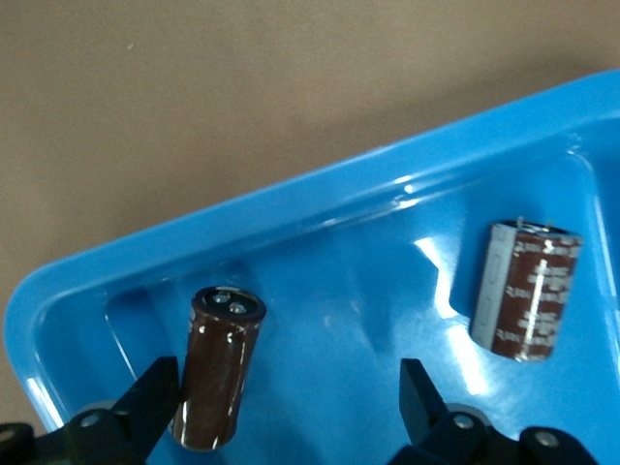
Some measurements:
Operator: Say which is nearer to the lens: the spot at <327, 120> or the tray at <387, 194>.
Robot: the tray at <387, 194>
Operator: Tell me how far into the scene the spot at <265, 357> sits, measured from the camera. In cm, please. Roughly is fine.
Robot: 17 cm
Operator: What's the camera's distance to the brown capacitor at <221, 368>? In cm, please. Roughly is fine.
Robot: 14 cm
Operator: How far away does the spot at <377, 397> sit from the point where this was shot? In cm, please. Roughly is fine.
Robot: 17 cm
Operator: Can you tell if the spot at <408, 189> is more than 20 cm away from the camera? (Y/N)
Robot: N
